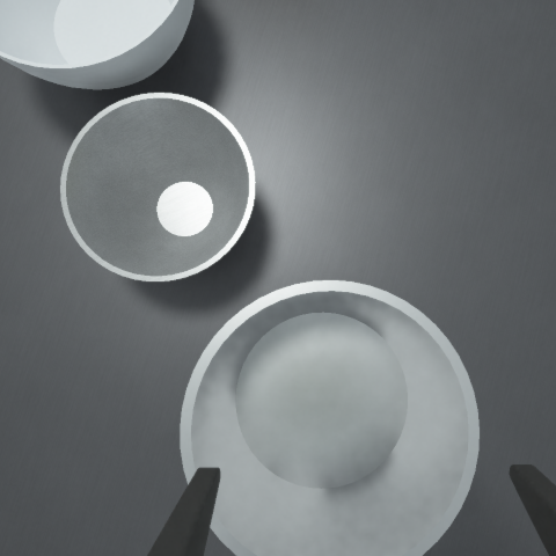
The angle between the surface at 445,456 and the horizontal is 86 degrees.
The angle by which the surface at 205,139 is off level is 59 degrees.
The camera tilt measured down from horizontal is 85 degrees.
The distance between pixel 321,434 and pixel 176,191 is 14.9 cm.
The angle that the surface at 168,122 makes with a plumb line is 30 degrees.
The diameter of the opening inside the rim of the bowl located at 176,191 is 7.8 cm.
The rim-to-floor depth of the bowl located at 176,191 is 4.0 cm.
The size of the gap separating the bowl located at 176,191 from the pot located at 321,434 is 2.4 cm.
